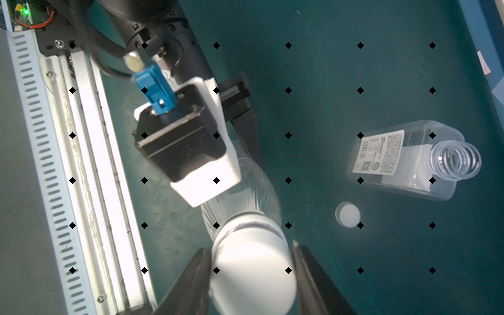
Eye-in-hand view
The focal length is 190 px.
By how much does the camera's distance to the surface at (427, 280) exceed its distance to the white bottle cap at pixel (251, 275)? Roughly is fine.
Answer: approx. 284 mm
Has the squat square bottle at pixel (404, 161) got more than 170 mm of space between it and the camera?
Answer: yes
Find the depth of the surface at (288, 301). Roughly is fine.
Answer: approx. 89 mm
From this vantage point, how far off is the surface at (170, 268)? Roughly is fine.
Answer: approx. 327 mm
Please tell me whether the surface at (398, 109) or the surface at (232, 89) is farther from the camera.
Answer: the surface at (398, 109)
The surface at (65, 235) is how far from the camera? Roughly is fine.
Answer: approx. 313 mm
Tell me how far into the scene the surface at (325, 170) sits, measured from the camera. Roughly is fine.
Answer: approx. 360 mm
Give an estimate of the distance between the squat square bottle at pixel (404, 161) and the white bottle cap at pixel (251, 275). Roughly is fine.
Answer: approx. 247 mm
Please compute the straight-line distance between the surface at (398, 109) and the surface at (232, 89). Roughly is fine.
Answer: approx. 367 mm
